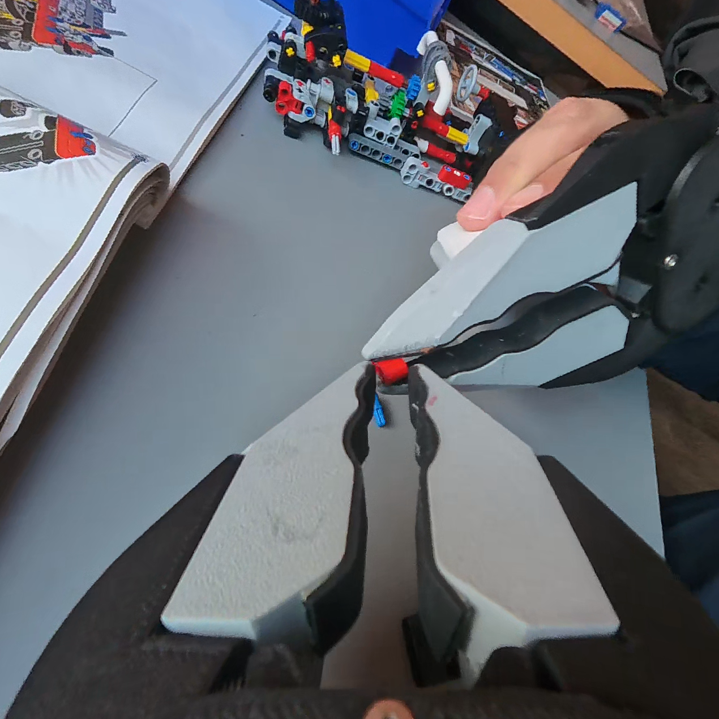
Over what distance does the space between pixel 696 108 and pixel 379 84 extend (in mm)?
243

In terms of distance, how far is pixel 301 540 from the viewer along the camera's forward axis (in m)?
0.07

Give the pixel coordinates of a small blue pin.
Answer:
(380, 412)

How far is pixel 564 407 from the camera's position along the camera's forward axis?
26.6cm

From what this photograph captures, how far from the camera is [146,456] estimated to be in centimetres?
16.1

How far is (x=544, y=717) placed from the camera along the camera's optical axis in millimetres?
45

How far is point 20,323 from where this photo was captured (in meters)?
0.14

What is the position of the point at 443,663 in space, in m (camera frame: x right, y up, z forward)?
(0.029, -0.104, 0.141)

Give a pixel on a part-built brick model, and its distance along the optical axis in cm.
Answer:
[380, 115], 33.6 cm

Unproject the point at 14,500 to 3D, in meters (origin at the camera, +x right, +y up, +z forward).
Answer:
(-0.101, -0.044, 0.140)

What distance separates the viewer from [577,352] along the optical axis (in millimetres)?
169

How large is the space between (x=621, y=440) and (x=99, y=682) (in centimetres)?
29.4

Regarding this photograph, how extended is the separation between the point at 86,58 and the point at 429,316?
236 millimetres

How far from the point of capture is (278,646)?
0.203 ft

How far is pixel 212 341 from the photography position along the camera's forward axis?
0.20 metres
